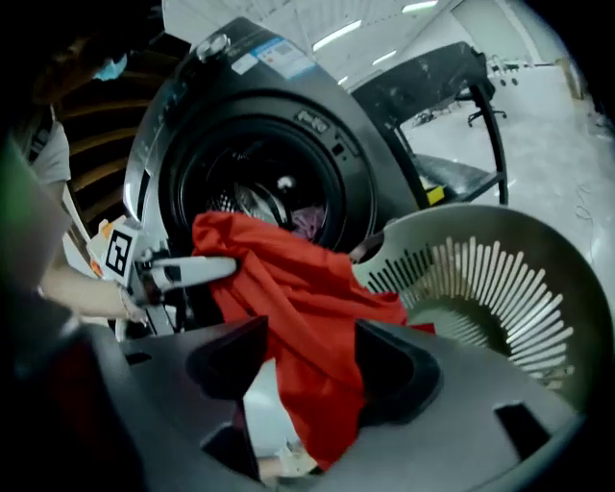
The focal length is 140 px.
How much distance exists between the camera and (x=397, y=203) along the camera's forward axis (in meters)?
0.267

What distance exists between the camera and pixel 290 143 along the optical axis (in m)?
0.218

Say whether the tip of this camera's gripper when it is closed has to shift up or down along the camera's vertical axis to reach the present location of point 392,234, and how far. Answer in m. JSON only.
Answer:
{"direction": "up", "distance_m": 0.074}

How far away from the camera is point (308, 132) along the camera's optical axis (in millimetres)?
206

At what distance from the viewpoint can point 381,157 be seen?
22.5cm

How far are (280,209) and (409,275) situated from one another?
2.098 ft

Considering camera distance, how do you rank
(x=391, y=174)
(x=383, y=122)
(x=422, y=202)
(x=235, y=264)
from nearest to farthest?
1. (x=235, y=264)
2. (x=391, y=174)
3. (x=383, y=122)
4. (x=422, y=202)

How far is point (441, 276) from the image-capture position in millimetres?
241

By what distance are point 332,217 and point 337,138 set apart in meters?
0.147

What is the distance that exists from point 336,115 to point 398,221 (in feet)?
0.660

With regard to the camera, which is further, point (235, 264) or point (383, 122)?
point (383, 122)

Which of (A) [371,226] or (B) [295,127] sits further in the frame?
(A) [371,226]

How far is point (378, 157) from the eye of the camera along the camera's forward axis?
8.83 inches

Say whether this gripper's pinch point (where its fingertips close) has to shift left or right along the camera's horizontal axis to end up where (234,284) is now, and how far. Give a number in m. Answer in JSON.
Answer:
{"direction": "left", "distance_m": 0.079}

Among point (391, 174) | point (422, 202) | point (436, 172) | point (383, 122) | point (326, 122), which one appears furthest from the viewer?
point (436, 172)

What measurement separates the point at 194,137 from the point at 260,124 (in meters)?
0.134

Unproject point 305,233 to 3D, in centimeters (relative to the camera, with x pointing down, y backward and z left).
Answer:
(-4.2, -43.3, 1.5)

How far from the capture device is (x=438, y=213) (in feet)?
0.572

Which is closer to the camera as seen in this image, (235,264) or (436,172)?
(235,264)

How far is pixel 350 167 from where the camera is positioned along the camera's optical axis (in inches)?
9.33

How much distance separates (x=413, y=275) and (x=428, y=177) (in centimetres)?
65.8

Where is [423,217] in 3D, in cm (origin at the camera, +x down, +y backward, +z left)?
(-4.6, -19.2, -17.8)

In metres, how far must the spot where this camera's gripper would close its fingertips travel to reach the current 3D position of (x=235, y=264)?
0.098

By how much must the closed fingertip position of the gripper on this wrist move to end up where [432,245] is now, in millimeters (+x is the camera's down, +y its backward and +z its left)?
(-55, -106, -225)

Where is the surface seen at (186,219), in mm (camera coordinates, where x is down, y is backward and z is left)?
(-65, -281, 293)

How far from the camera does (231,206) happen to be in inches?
25.61

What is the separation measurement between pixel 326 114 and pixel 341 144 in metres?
0.056
